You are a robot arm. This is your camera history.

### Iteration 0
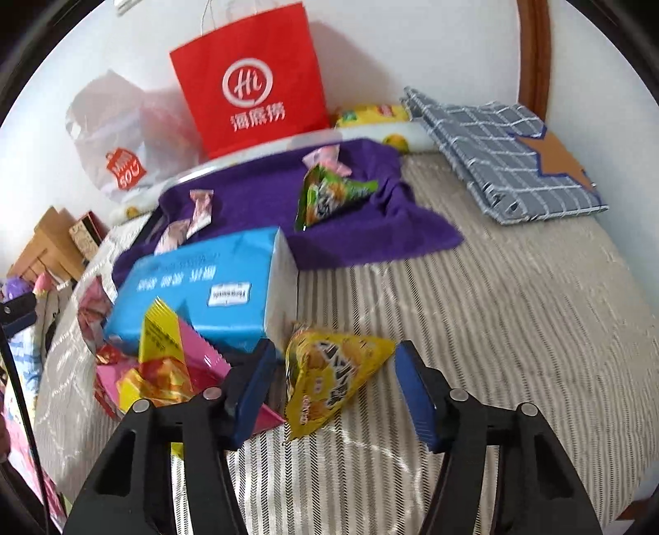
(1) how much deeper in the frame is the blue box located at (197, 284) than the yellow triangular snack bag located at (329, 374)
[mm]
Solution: 36

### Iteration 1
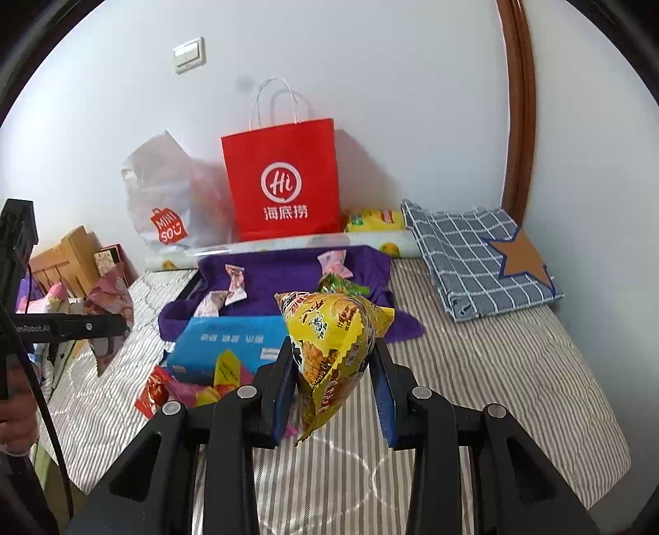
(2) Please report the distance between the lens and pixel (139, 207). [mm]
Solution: 439
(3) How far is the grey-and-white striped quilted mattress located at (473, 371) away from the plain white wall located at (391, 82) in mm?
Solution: 571
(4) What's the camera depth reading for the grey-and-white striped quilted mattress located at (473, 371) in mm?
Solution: 265
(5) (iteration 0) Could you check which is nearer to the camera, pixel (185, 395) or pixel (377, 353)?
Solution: pixel (185, 395)

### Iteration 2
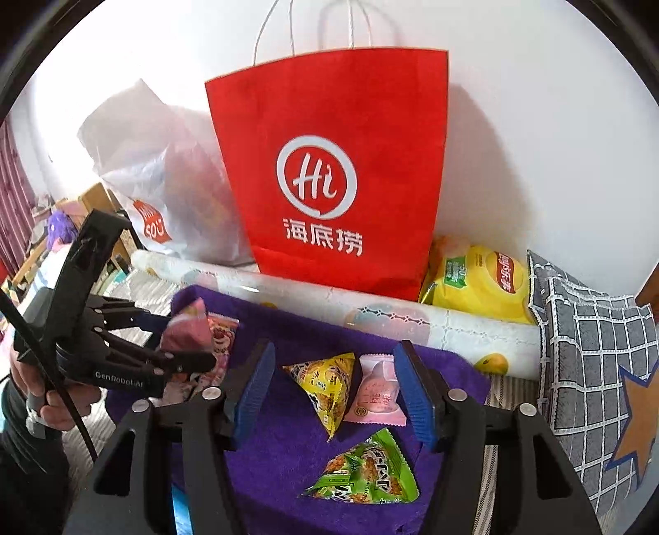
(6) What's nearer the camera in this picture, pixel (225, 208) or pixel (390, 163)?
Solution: pixel (390, 163)

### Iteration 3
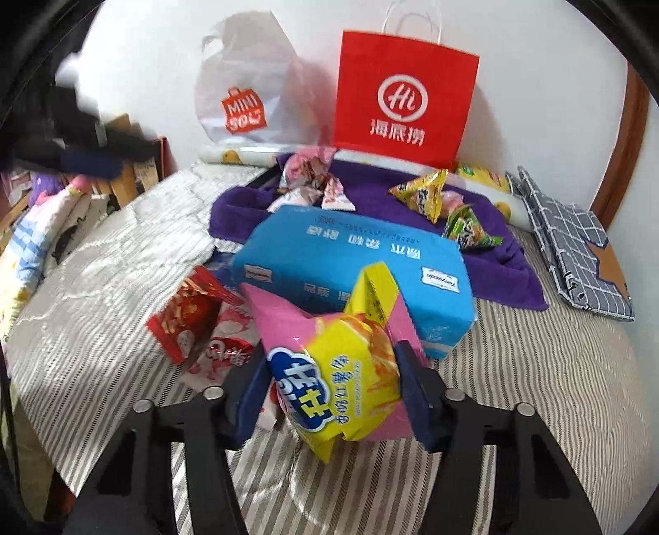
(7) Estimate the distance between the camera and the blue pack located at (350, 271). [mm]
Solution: 148
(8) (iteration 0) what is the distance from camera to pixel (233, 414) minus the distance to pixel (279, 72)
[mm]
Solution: -212
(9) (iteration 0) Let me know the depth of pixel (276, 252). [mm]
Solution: 161
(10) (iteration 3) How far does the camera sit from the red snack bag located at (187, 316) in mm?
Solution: 151
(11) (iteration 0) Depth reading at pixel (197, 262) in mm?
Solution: 160
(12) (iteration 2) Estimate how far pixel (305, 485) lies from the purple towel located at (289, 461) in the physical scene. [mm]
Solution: 28
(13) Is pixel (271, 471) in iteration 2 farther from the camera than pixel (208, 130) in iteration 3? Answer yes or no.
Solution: no
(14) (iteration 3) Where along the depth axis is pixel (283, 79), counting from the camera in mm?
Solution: 327
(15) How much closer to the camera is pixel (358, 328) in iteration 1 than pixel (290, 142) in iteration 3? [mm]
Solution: 318
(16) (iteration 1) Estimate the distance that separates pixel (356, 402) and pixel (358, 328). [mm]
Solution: 195
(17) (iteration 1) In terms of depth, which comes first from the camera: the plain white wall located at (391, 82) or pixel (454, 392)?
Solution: pixel (454, 392)
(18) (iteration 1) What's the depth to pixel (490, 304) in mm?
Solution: 327
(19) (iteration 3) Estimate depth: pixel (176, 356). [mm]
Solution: 144
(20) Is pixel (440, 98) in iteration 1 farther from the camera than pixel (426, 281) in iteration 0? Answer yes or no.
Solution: yes
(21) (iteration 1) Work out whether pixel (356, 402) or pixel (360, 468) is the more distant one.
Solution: pixel (356, 402)
